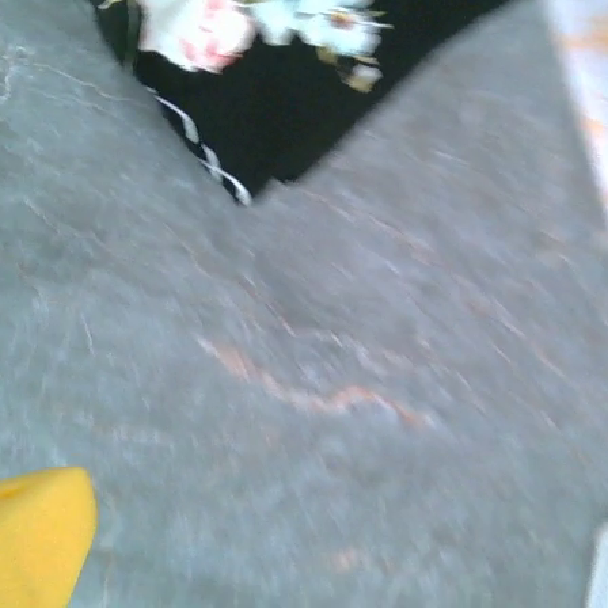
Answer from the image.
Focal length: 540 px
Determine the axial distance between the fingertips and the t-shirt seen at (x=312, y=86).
18.5 cm.

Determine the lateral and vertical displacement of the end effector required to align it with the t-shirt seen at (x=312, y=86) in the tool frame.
Left 1.9 cm, up 4.8 cm.

